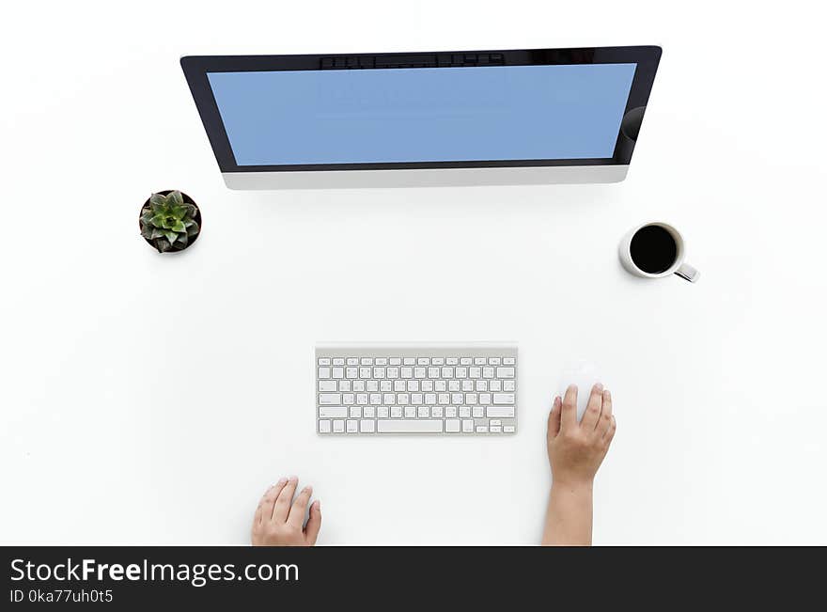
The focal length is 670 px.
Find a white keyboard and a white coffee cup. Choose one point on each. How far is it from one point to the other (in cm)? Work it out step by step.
White keyboard: pixel (416, 391), depth ~ 96.0 cm
White coffee cup: pixel (675, 265), depth ~ 88.1 cm
Gap in the image plane ~ 38.1 cm
Depth gap = 96.0 - 88.1 = 7.9 cm
Straight-line distance = sqrt(gap in the image plane**2 + depth gap**2) = sqrt(38.1**2 + 7.9**2) = 38.9 cm
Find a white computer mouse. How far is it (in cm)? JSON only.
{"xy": [581, 380], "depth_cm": 96.2}
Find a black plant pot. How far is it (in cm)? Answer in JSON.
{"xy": [195, 217], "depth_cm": 93.4}
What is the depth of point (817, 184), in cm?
95.6
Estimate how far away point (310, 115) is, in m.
0.785
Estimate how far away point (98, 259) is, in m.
0.965
